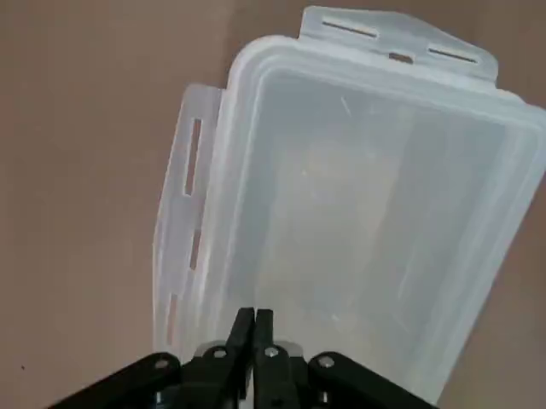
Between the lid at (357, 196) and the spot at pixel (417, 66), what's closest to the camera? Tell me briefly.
Closer: the spot at pixel (417, 66)

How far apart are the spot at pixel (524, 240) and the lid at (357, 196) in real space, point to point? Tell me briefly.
Approximately 17.6 cm.

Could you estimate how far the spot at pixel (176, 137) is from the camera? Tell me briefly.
Maybe 26.2 cm.

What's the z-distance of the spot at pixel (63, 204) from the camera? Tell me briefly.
Estimated at 27.5 cm.

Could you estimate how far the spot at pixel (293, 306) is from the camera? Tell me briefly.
Close to 30.0 cm.

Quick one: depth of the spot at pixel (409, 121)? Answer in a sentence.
I'd estimate 25.1 cm.

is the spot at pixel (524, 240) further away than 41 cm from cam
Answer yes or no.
No

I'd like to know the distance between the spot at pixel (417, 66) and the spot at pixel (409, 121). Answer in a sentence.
The distance is about 8.8 cm.

